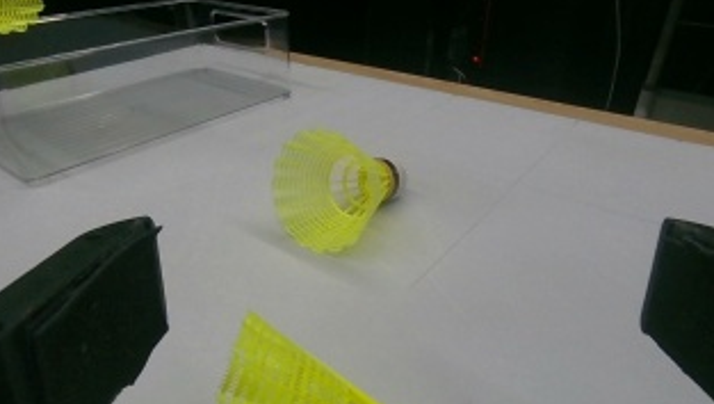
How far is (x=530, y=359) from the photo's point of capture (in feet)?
0.658

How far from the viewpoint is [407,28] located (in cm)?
157.2

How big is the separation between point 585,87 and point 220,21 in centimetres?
148.5

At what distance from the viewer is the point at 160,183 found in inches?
12.98

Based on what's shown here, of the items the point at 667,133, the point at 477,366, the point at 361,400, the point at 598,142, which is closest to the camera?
the point at 361,400

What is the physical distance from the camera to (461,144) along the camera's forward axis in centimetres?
38.8

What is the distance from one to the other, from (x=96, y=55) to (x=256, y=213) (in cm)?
15.5

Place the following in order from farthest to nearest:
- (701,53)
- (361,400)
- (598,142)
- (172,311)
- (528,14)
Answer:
(528,14) > (701,53) > (598,142) > (172,311) > (361,400)

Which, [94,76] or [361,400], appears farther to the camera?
[94,76]

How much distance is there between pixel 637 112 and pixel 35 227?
169.2cm

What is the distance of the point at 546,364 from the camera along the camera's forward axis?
19.8 centimetres

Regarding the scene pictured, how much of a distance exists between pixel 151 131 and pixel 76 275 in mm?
348

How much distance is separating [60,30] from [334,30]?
118.5cm

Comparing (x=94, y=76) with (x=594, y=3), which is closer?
(x=94, y=76)

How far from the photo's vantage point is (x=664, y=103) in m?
1.538

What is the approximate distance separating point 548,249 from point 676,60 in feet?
5.113

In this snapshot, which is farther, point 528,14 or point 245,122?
point 528,14

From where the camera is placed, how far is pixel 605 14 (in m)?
1.549

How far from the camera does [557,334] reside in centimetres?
21.3

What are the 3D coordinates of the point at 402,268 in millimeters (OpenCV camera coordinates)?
(24, 34, 253)

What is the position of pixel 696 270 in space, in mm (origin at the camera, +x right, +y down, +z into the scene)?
(58, 12, 82)

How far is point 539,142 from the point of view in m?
0.395

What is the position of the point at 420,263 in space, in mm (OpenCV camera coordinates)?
(33, 32, 257)
